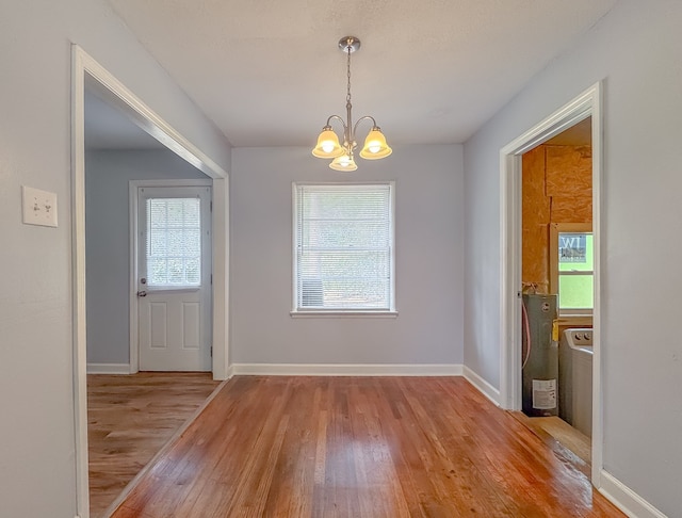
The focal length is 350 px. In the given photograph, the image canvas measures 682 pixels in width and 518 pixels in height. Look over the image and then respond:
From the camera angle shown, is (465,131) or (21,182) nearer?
(21,182)

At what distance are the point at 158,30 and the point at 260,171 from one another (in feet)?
6.68

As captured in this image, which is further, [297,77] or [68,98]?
[297,77]

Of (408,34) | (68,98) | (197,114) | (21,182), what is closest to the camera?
(21,182)

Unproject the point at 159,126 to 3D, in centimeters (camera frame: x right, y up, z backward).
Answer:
(-118, 86, -230)

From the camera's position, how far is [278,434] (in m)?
2.59

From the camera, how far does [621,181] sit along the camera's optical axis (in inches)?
71.5

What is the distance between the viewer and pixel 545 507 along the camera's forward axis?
181 cm

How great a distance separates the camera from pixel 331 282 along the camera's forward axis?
13.2 feet

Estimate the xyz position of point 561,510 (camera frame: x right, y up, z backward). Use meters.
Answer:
(1.12, -1.27, -1.80)

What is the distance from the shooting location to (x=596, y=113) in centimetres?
195

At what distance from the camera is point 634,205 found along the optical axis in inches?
68.2

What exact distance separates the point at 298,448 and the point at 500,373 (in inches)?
71.9

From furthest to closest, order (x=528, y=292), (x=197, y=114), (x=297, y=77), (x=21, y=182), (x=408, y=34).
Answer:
(x=528, y=292)
(x=197, y=114)
(x=297, y=77)
(x=408, y=34)
(x=21, y=182)

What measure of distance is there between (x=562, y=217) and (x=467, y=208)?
918 mm

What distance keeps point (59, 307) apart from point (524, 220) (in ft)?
12.2

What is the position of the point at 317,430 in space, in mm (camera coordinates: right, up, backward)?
(-180, -1282, -2654)

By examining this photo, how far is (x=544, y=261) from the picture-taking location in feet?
11.7

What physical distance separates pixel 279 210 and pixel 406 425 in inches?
98.7

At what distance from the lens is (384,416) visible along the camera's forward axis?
114 inches

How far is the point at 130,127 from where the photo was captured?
10.9 feet

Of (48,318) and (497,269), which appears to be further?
(497,269)

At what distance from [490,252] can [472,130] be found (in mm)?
1247
